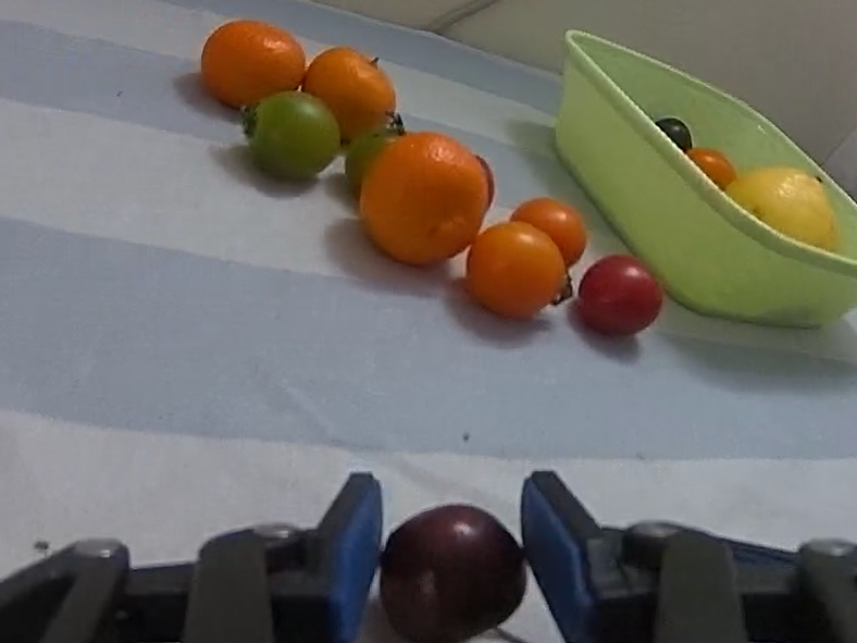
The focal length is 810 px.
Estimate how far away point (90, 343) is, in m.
0.173
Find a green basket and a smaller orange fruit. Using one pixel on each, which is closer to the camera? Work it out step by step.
Green basket: at (713, 251), depth ≈ 30.5 cm
Smaller orange fruit: at (513, 271), depth ≈ 24.6 cm
Depths: 24.6 < 30.5
Closer: smaller orange fruit
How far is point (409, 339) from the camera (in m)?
0.230
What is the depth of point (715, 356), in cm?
31.1
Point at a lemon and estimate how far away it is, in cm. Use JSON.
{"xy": [785, 198], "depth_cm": 34.1}
